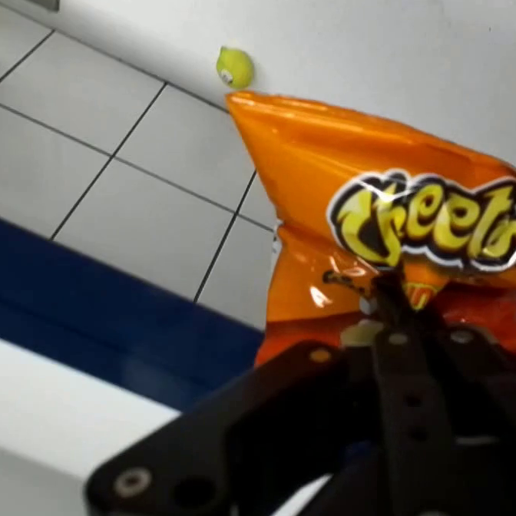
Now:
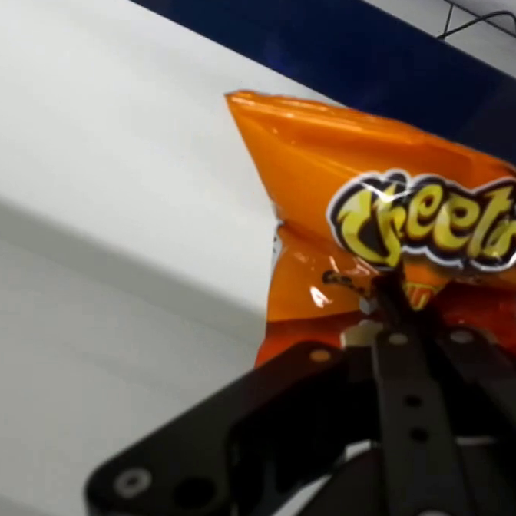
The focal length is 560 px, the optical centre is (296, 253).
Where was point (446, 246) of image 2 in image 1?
moved
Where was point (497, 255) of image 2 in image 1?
moved
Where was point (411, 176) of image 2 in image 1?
moved
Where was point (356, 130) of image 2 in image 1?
moved
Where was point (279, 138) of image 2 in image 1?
moved
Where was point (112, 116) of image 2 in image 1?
[53, 408]
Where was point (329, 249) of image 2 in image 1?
moved
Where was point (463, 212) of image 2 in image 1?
moved
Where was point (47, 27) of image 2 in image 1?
[2, 364]
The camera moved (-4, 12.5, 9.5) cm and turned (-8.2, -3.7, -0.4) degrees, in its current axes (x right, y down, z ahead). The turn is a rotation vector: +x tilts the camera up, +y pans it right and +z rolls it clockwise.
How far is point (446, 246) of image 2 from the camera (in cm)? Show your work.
In image 1: it moved, so can't triangulate
Depth by eye ≈ 14.2 cm
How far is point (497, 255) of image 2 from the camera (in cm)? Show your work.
In image 1: it moved, so can't triangulate
Depth by eye ≈ 14.2 cm
